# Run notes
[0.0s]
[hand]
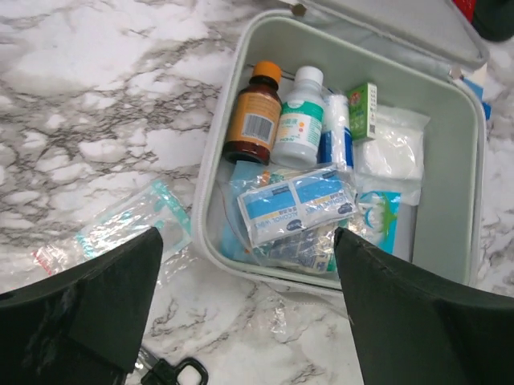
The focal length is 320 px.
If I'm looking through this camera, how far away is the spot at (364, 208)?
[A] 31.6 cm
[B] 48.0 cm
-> [A] 31.6 cm
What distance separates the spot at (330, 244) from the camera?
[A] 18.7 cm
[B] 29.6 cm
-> [B] 29.6 cm
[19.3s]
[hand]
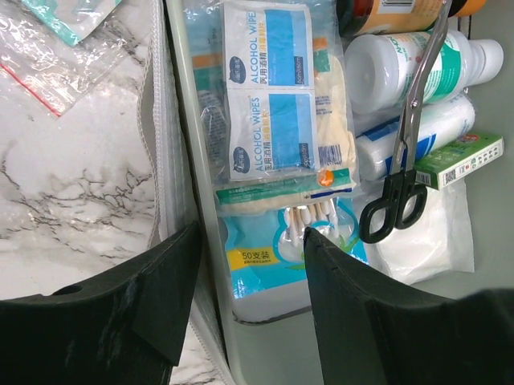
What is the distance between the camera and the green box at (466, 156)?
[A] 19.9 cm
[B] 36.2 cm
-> [A] 19.9 cm
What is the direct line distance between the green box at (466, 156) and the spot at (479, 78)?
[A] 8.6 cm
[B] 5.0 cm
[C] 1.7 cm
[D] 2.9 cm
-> [B] 5.0 cm
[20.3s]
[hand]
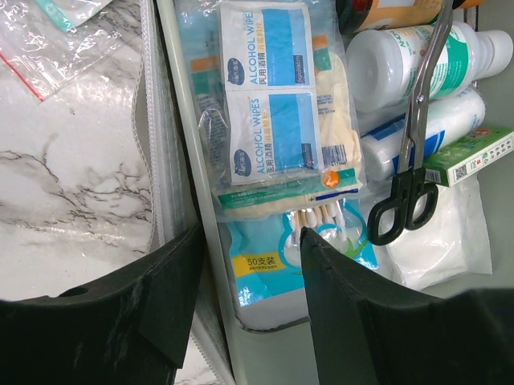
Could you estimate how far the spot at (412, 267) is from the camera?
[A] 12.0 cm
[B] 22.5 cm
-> [B] 22.5 cm
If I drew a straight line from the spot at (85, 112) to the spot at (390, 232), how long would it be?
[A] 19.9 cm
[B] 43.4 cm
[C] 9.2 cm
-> [A] 19.9 cm
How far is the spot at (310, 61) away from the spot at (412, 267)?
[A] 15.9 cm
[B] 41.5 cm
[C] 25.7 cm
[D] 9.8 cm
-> [A] 15.9 cm
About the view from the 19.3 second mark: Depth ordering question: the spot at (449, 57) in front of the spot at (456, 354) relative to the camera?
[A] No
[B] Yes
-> [A] No
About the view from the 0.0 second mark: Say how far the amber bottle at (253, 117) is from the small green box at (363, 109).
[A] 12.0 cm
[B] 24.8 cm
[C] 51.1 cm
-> [A] 12.0 cm
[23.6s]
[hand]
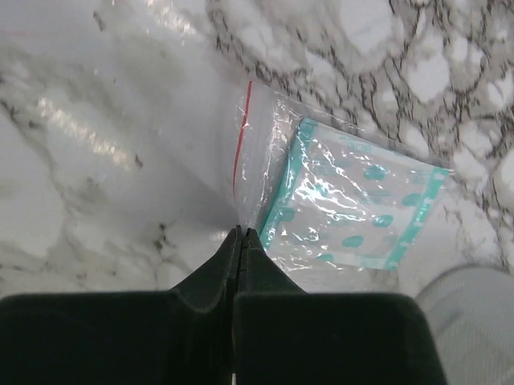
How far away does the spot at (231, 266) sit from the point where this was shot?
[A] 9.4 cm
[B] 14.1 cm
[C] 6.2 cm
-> [A] 9.4 cm
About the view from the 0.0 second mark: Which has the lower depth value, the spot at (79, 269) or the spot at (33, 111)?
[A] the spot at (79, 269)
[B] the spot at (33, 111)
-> [A] the spot at (79, 269)
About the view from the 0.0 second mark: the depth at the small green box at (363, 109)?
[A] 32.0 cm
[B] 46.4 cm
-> [A] 32.0 cm
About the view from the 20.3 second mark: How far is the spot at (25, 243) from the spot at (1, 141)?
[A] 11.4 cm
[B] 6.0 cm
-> [B] 6.0 cm
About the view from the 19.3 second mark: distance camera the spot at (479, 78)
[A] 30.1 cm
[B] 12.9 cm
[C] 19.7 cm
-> [C] 19.7 cm
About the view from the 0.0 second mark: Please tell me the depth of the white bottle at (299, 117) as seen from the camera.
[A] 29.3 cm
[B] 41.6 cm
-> [A] 29.3 cm
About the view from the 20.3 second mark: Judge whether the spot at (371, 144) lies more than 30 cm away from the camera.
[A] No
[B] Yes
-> [A] No
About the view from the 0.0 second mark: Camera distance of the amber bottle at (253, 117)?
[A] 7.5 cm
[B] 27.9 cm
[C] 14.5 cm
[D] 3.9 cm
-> [B] 27.9 cm
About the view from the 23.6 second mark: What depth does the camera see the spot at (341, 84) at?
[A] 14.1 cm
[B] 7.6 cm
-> [A] 14.1 cm
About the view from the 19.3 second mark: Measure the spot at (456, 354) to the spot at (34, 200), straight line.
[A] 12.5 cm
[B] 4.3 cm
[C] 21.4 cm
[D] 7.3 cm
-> [C] 21.4 cm
